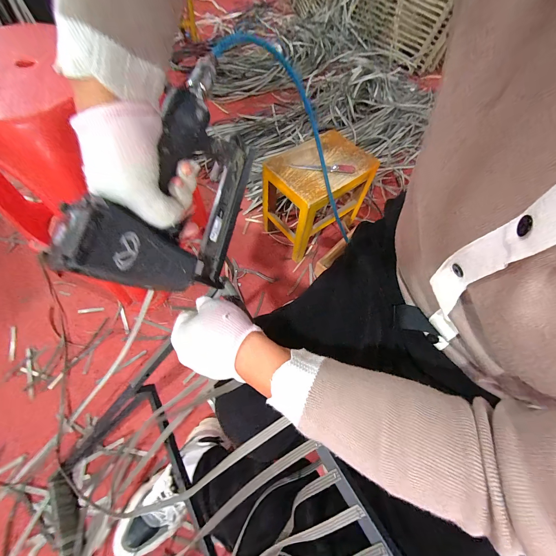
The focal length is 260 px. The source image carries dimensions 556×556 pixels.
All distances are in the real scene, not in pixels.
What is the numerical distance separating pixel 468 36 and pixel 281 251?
0.78 metres

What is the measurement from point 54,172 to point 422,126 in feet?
5.14

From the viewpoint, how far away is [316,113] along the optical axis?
119.4 cm

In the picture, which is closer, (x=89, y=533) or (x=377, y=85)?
(x=89, y=533)

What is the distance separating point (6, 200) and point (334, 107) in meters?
1.24

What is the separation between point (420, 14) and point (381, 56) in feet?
1.06

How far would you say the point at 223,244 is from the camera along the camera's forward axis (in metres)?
0.32

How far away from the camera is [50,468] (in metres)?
0.56

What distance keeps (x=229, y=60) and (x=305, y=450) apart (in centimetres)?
193.4

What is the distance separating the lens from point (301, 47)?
1.63 m

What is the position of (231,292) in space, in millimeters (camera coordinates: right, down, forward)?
(-60, 19, 329)

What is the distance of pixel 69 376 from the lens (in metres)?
0.66

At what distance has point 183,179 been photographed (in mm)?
245

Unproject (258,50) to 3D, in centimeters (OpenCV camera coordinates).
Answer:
(-12.2, -143.6, 162.1)

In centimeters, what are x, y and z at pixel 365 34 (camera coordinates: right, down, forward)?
(59.5, -166.5, 175.7)

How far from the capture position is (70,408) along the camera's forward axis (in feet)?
2.04

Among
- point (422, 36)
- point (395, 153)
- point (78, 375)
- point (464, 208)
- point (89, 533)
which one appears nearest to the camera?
point (464, 208)

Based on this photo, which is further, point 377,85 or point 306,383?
point 377,85

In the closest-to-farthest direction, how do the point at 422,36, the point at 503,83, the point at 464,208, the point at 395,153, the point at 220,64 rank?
the point at 503,83 < the point at 464,208 < the point at 395,153 < the point at 220,64 < the point at 422,36

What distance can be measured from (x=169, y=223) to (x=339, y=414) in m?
0.22

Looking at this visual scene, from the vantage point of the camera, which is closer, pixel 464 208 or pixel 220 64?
pixel 464 208

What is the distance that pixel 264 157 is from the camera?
1.06m

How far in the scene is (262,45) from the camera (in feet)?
5.48
